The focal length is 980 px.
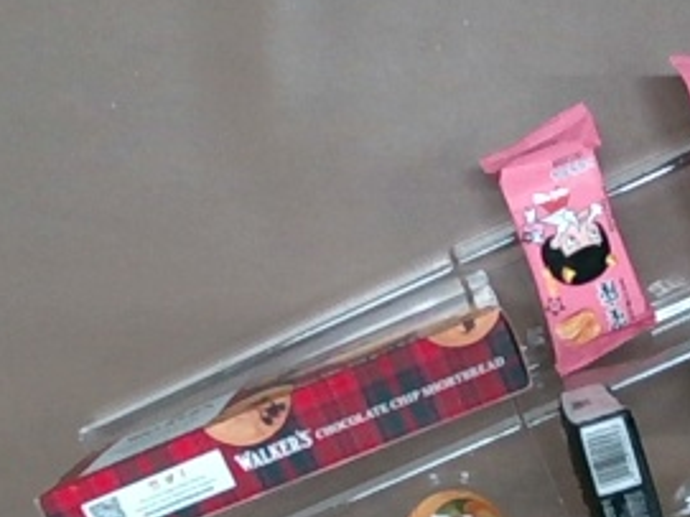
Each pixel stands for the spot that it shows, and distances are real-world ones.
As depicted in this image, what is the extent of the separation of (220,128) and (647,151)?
23.6cm

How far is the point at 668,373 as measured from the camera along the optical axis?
536mm

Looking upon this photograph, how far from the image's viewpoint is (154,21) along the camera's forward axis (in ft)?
1.848

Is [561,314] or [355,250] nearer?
[561,314]

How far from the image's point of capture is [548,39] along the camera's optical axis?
21.29 inches

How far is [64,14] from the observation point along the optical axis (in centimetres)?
56.8

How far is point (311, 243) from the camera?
561 mm

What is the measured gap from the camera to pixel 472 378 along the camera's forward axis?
0.445 metres

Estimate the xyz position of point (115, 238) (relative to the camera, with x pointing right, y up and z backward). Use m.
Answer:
(-0.128, 0.010, -0.573)

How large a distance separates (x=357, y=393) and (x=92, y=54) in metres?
0.253

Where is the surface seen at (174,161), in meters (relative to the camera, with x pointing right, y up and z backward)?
(-0.094, 0.052, -0.567)

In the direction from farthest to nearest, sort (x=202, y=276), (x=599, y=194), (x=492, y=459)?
(x=202, y=276) → (x=492, y=459) → (x=599, y=194)

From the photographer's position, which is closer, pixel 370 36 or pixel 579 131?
pixel 579 131

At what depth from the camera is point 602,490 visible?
41.0 centimetres

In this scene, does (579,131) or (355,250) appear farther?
(355,250)

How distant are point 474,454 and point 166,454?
0.168 meters

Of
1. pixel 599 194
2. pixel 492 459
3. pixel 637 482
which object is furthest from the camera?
pixel 492 459

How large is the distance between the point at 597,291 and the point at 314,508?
200 millimetres

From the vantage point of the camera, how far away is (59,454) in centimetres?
58.4

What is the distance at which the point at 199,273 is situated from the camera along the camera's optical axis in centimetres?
56.9

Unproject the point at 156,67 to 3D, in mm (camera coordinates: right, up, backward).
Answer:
(-102, 103, -565)

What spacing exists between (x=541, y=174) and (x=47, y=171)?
27.8cm

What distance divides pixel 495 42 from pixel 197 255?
0.203 metres
